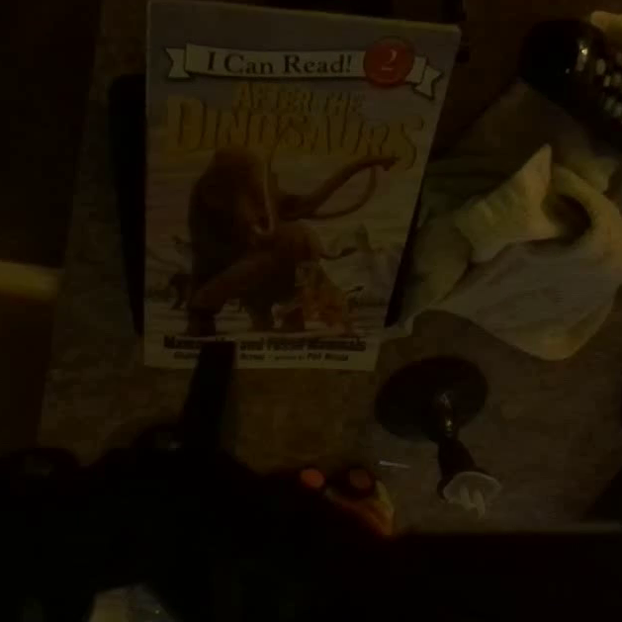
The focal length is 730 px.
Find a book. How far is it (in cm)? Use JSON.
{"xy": [292, 94], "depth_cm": 37.2}
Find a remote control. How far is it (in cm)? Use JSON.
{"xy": [577, 69], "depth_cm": 39.0}
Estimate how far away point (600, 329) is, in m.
0.58
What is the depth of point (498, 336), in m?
0.54
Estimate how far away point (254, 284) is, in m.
0.44
